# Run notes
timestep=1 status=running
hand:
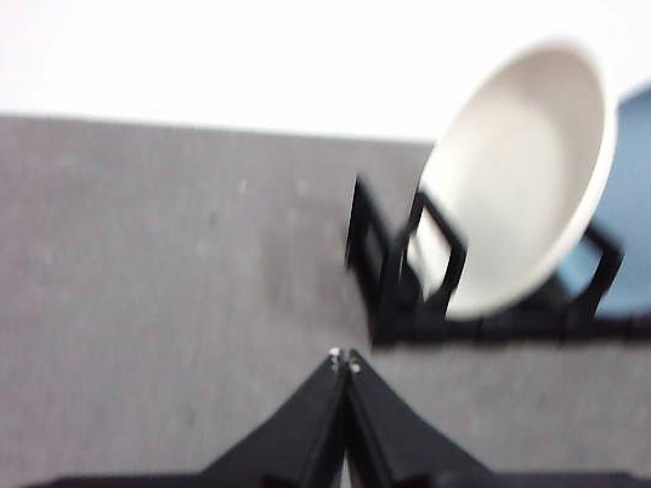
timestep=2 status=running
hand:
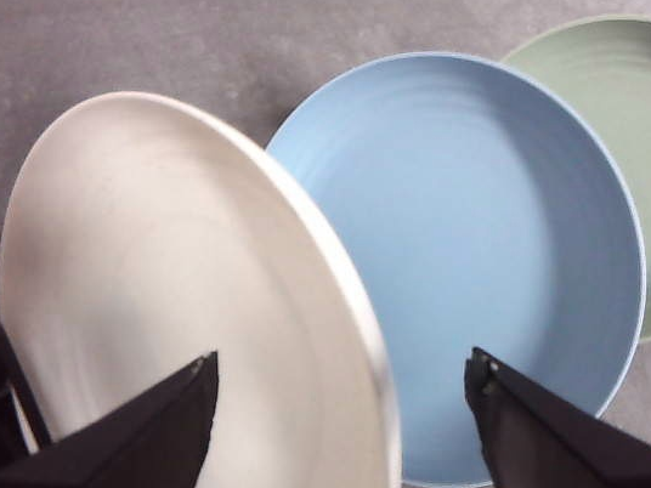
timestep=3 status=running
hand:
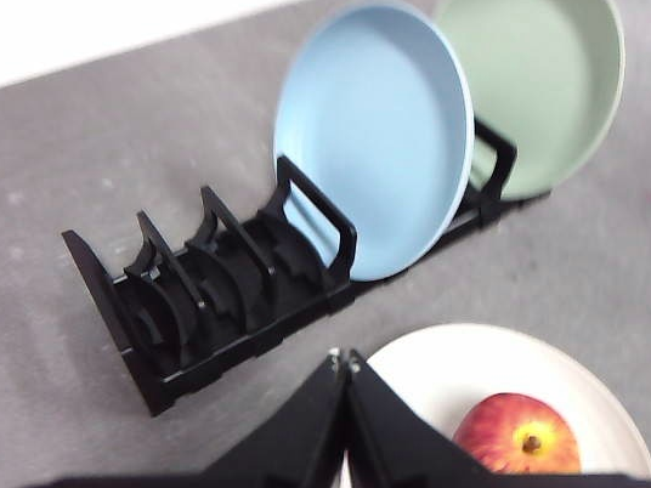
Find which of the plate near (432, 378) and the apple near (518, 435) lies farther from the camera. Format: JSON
{"result": "plate"}
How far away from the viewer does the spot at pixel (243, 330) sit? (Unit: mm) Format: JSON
{"result_mm": 405}
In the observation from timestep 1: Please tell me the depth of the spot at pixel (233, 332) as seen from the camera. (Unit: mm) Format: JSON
{"result_mm": 382}
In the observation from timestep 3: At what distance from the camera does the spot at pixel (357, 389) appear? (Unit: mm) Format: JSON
{"result_mm": 106}
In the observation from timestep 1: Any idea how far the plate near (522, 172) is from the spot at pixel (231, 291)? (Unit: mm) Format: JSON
{"result_mm": 239}
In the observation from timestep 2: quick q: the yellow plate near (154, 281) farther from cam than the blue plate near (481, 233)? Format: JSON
{"result": false}
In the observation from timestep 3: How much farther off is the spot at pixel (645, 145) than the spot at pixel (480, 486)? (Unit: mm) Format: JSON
{"result_mm": 518}
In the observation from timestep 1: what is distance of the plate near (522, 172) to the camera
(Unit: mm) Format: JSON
{"result_mm": 411}
